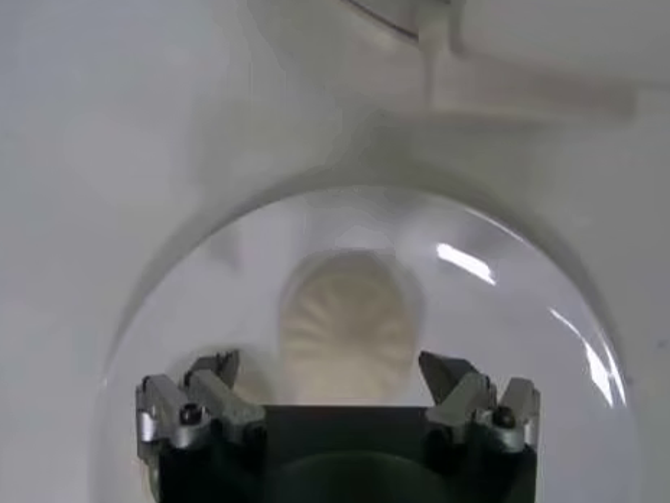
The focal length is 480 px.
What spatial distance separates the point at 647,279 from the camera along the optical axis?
31.7cm

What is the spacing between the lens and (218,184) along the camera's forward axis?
0.296 meters

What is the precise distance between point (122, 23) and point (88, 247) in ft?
0.472

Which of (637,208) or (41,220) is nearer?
(41,220)

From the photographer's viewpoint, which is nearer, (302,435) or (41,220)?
(302,435)

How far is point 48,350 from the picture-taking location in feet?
0.918

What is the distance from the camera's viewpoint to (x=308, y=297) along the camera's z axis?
26.7 centimetres

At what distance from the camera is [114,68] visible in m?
0.294

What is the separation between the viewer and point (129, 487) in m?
0.259

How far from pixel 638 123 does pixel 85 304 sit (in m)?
0.372

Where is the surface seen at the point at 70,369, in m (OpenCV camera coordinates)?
(-0.161, 0.071, 0.280)

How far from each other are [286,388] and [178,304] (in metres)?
0.081

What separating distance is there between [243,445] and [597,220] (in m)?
0.274

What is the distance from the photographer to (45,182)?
0.937 ft

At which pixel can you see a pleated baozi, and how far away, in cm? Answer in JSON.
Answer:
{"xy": [347, 328], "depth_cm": 25.7}

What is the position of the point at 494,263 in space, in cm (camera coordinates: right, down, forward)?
(9.5, 0.7, 29.2)

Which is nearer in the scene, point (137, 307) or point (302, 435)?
point (302, 435)

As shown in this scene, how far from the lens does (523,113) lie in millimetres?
317
